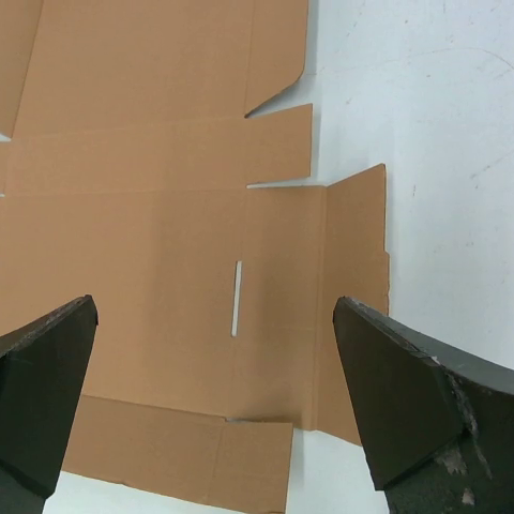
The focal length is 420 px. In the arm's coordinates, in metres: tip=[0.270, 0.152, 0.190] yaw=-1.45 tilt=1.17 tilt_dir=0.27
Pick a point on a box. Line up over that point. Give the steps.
Box: pixel (215, 277)
Where the gripper would land: (296, 338)
Gap right in the image ~ -0.061 m
Gap up in the image ~ 0.051 m
Image right, in the arm's axes = (cos(yaw), sin(yaw)) = (cos(-1.45), sin(-1.45)) = (0.121, -0.993)
Image up, in the arm's axes = (-sin(yaw), cos(yaw)) = (0.993, 0.121)
Move = gap right * image right + gap up * image up = -0.061 * (0.121, -0.993) + 0.051 * (0.993, 0.121) = (0.043, 0.067) m
New position = tip + move = (0.270, 0.152) + (0.043, 0.067) = (0.313, 0.219) m
Length of the move = sqrt(0.043**2 + 0.067**2) = 0.080 m
Already lined up (within 0.02 m)? 0.080 >= 0.02, so no
